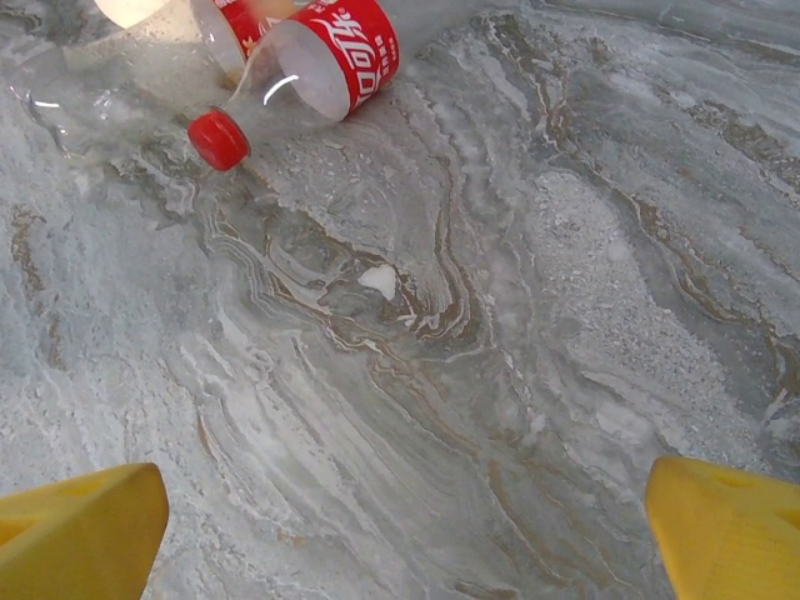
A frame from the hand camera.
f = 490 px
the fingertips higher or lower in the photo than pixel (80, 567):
Higher.
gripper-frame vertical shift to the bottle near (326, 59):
Up by 7.8 cm.
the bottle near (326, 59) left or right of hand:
Left.
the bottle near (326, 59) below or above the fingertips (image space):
Above.
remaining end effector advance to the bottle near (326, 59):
23.6 cm.
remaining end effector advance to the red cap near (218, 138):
20.5 cm.
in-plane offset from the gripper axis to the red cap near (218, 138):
Left by 9.9 cm and up by 3.9 cm.
